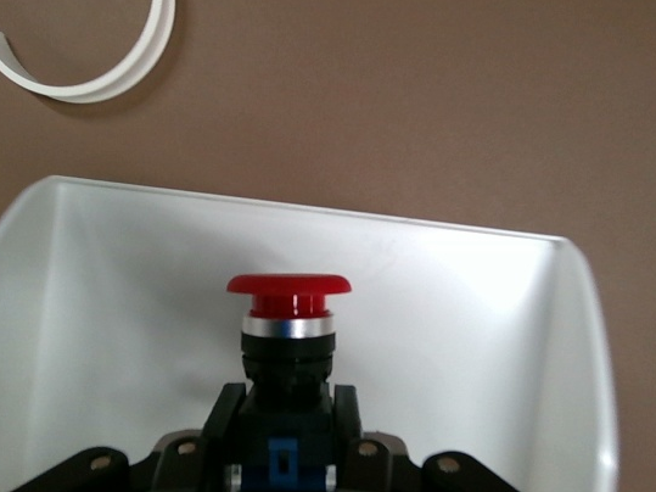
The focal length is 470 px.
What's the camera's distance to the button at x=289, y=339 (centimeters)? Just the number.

14.1

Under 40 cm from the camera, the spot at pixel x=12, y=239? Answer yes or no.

Yes.

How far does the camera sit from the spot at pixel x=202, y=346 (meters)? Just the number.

0.231

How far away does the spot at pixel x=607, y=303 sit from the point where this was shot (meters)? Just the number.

0.354

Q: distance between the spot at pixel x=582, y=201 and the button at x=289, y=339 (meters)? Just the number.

0.300

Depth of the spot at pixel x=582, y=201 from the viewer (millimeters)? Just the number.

354

